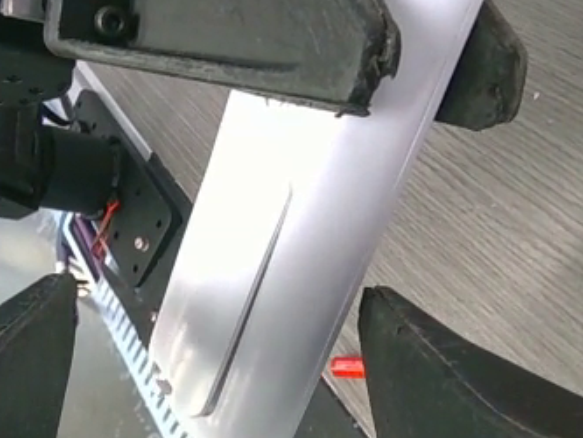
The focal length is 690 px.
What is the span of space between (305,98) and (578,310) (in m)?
0.21

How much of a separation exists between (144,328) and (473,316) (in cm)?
25.4

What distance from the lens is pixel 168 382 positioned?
0.15m

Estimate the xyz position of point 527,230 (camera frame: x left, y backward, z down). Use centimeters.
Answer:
(-9.7, -29.4, 0.5)

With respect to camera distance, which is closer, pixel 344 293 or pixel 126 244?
pixel 344 293

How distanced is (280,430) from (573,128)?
0.661 feet

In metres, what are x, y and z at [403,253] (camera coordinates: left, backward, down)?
(-0.053, -0.337, 0.016)

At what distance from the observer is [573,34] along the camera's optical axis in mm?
292

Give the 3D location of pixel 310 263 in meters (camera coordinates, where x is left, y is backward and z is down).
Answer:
(-0.003, -0.125, 0.008)

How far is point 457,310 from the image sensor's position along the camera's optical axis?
312 mm

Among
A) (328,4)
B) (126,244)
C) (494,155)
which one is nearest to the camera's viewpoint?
(328,4)

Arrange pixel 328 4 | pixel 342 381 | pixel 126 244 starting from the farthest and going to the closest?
pixel 126 244
pixel 342 381
pixel 328 4

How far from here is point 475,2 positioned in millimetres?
110

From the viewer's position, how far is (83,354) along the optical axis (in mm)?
537

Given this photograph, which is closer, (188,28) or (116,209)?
(188,28)

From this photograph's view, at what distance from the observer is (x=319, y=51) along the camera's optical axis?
0.339ft

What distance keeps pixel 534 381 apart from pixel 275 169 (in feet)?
0.18

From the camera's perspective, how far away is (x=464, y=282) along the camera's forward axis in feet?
1.02

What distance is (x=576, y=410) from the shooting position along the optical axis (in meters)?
0.08

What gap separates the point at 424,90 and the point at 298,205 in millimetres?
29

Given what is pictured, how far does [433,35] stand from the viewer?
11.0 cm

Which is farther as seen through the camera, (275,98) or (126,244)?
(126,244)
